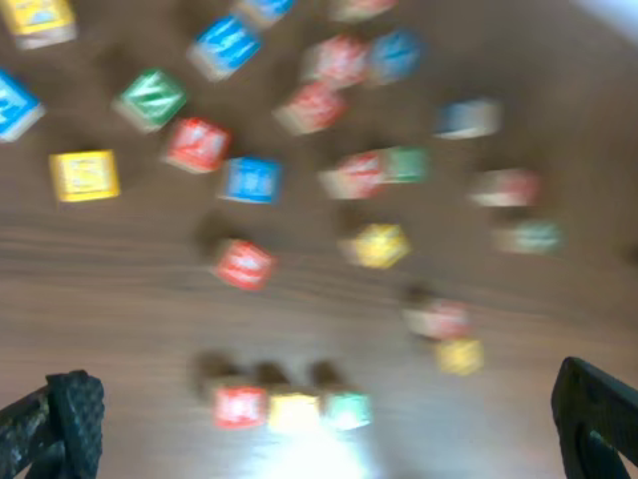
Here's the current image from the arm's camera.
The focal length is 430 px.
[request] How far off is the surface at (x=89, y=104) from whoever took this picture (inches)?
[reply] Estimated at 12.2 in.
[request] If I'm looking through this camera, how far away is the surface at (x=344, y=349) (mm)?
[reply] 420 mm from the camera.
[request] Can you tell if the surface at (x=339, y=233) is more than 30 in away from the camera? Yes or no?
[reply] no
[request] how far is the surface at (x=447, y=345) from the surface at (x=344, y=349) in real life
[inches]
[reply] It's about 4.4 in.
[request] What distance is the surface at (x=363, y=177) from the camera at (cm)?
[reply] I'd estimate 38.3 cm.
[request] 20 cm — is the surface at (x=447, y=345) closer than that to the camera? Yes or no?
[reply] no
